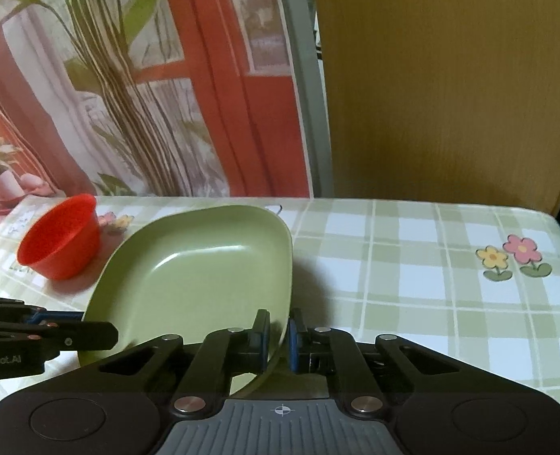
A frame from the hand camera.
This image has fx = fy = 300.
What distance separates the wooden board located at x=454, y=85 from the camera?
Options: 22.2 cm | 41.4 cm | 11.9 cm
22.2 cm
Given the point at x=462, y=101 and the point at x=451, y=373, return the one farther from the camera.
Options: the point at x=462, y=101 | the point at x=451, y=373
the point at x=462, y=101
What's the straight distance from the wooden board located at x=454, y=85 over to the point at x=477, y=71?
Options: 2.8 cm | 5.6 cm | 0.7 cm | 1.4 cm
2.8 cm
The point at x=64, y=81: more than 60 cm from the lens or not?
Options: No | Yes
No
